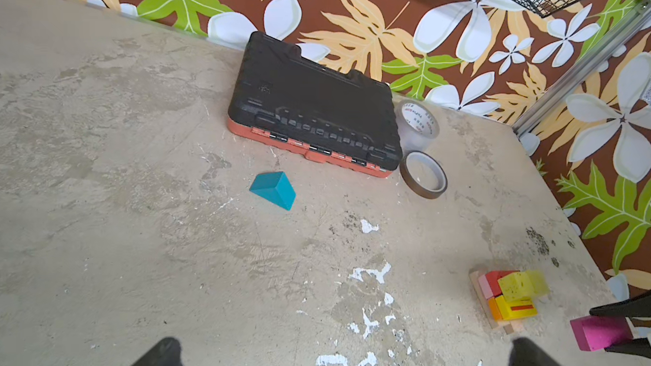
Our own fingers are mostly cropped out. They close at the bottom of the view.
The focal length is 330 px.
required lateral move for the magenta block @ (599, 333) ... Right
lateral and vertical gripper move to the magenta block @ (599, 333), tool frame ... Right 273 mm, down 215 mm
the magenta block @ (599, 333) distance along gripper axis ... 178 mm
